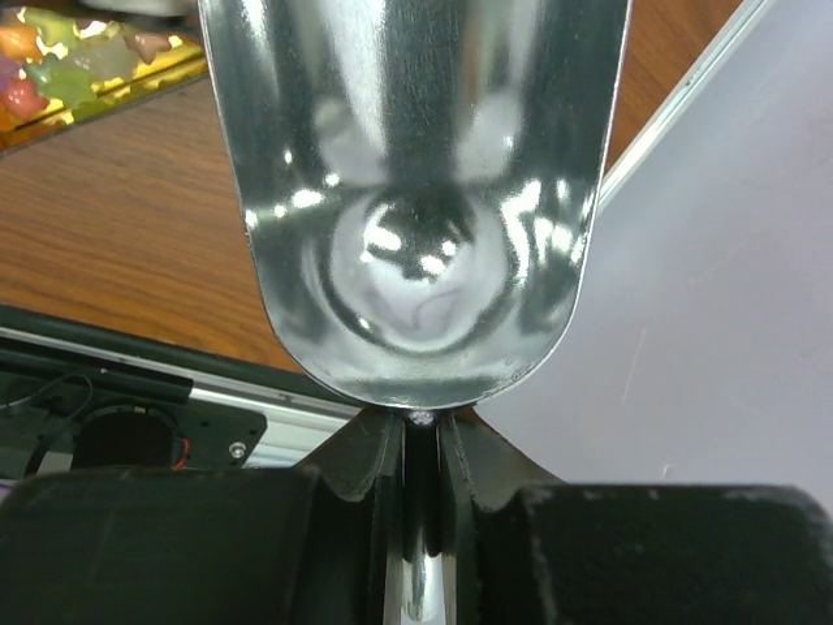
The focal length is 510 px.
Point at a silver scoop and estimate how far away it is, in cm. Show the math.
Location: (418, 142)
Edges: (241, 204), (595, 204)
Span in pixels = 595 - 241 = 354 px
True span ≈ 5.9 cm
Depth = focal length · true span / span in pixels = 510 · 5.9 / 354 = 8.5 cm
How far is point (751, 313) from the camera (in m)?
0.34
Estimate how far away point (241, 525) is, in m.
0.03
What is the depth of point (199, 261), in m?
0.34
